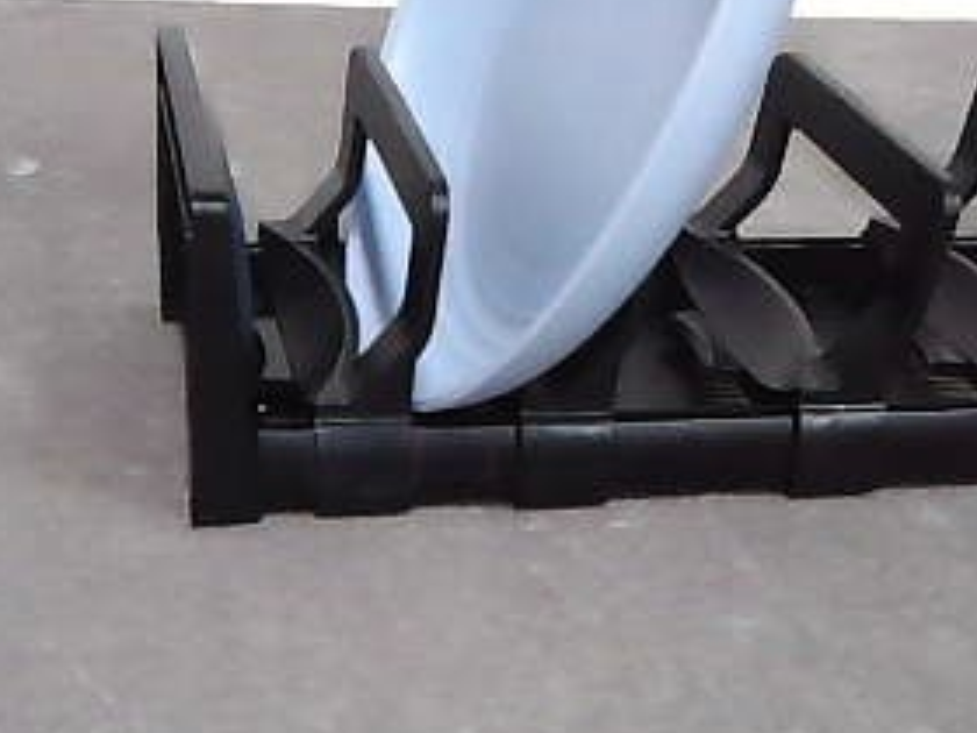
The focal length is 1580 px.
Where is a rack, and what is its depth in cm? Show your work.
Pixel: (908, 350)
Edge pixels: (821, 75), (821, 493)
Apparent span = 493 - 75 = 418 px
Physical span ≈ 11.5 cm
Depth = focal length * physical span / apparent span = 1580 * 11.5 / 418 = 43.5 cm
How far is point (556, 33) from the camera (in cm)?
41.6
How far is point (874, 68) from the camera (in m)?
0.694
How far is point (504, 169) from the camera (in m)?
0.423
